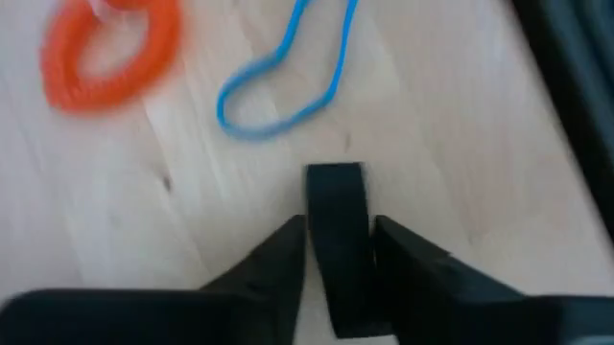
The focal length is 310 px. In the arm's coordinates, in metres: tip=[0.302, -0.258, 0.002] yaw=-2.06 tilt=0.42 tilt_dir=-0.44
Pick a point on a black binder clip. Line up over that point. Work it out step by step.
Black binder clip: at (338, 207)
Spot straight below the gripper: (338, 229)
Error right in the image ≈ 0.000 m
Error up in the image ≈ 0.008 m
Image right, in the arm's axes = (cos(yaw), sin(yaw)) = (cos(-2.06), sin(-2.06)) = (-0.470, -0.883)
Image up, in the arm's axes = (-sin(yaw), cos(yaw)) = (0.883, -0.470)
Move = error right * image right + error up * image up = 0.000 * (-0.470, -0.883) + 0.008 * (0.883, -0.470) = (0.007, -0.004) m
Target = tip + move = (0.302, -0.258) + (0.007, -0.004) = (0.309, -0.262) m
Length of the move = sqrt(0.007^2 + (-0.004)^2) = 0.008 m
Already lined up (within 0.02 m)? 0.008 < 0.02, so yes
